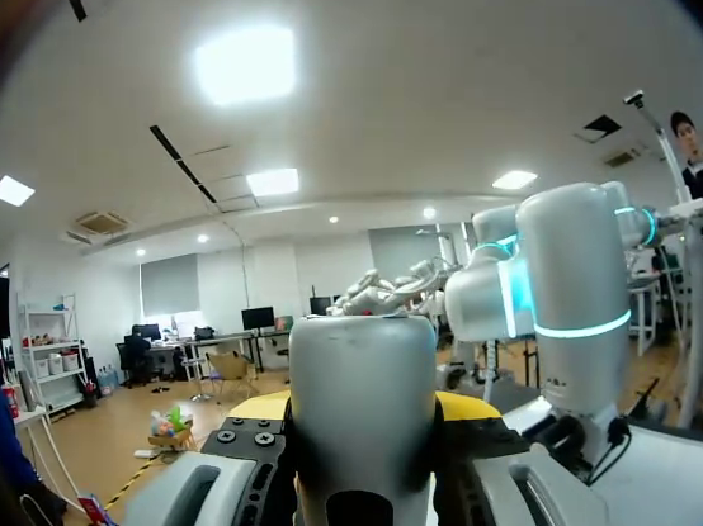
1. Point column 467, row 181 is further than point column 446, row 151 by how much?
That's about 0.89 m.
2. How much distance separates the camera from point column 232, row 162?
Depth: 2.47 m.
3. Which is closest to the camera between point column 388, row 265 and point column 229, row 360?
Closer: point column 229, row 360
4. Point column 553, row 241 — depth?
It's roughly 0.16 m from the lens.
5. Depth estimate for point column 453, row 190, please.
Roughly 4.12 m.
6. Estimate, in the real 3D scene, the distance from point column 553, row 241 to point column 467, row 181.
My estimate is 4.16 m.
